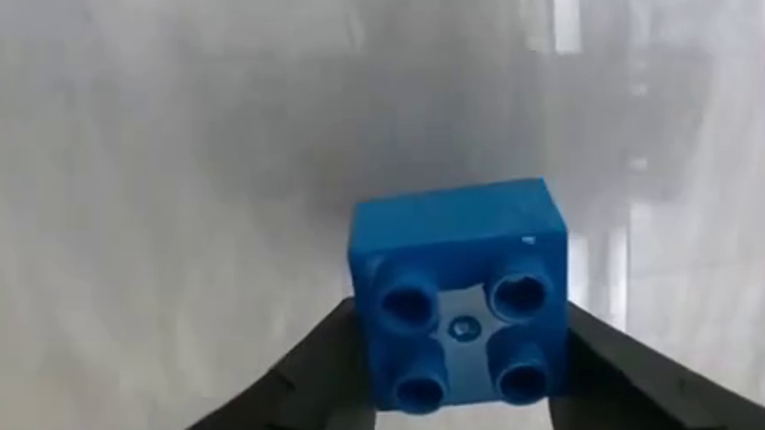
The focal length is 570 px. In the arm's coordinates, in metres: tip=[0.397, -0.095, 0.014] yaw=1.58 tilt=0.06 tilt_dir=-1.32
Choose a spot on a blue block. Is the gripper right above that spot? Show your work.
Blue block: pixel (457, 252)
Where the gripper would land: (454, 336)
Error right in the picture: about -0.001 m
Error up in the picture: about 0.026 m
Picture right, in the arm's axes = (cos(yaw), sin(yaw)) = (cos(1.58), sin(1.58)) = (-0.009, 1.000)
Picture up, in the arm's axes = (-sin(yaw), cos(yaw)) = (-1.000, -0.009)
Move = error right * picture right + error up * picture up = -0.001 * (-0.009, 1.000) + 0.026 * (-1.000, -0.009) = (-0.026, -0.001) m
Goal = tip + move = (0.397, -0.095) + (-0.026, -0.001) = (0.371, -0.096) m
Distance to move = sqrt((-0.026)^2 + (-0.001)^2) = 0.026 m
Lined up (within 0.02 m)? 0.026 >= 0.02, so no
